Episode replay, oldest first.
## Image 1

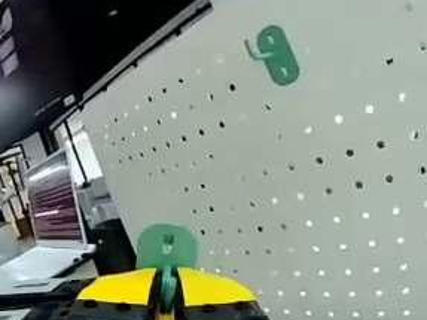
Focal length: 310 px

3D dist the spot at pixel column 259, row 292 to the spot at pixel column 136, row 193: 8 inches
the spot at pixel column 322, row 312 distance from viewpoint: 11 inches
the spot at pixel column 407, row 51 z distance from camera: 7 inches
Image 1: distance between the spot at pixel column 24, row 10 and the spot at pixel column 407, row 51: 28 inches
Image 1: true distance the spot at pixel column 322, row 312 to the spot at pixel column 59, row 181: 27 inches
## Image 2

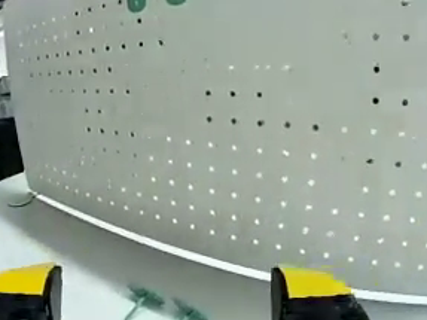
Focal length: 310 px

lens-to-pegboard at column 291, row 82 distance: 10 inches
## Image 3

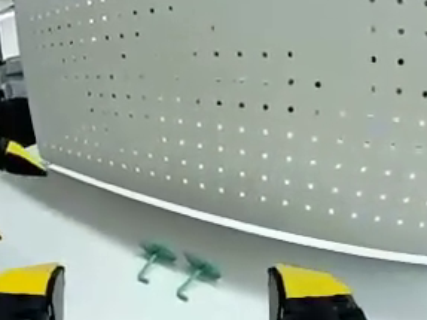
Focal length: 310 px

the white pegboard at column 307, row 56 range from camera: 11 inches
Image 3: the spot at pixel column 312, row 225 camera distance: 13 inches
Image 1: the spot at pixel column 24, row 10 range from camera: 21 inches
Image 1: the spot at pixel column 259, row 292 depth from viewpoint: 13 inches
